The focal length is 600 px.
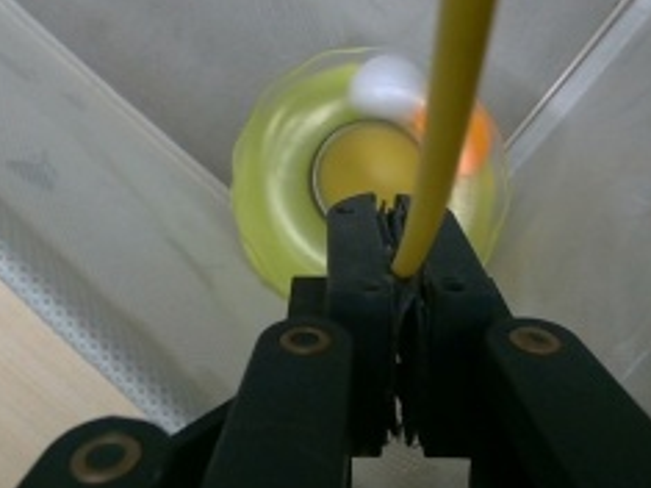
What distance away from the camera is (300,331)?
0.255 ft

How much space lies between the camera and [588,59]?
0.25 metres

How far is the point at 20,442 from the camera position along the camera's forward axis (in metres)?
0.29

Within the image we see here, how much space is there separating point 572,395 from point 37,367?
0.28 m

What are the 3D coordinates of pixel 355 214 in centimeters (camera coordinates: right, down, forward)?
(0.6, -0.6, 11.8)

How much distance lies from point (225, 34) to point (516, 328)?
225 millimetres

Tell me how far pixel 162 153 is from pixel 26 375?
4.91 inches

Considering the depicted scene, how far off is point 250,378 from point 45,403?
261 millimetres

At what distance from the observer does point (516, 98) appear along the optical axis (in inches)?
10.17

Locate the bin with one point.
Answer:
(6, 84)

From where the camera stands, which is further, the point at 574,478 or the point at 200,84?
the point at 200,84

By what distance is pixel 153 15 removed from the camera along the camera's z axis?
26.4 centimetres

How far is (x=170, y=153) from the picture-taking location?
26.9cm

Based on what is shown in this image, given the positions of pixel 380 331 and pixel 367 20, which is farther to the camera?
pixel 367 20

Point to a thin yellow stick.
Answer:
(458, 56)

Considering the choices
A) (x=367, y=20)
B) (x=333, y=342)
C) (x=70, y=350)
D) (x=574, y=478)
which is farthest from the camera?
(x=70, y=350)

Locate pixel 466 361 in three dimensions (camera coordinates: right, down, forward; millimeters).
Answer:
(19, 16, 81)

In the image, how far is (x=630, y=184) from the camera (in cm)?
15.2

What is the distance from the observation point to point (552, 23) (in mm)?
254
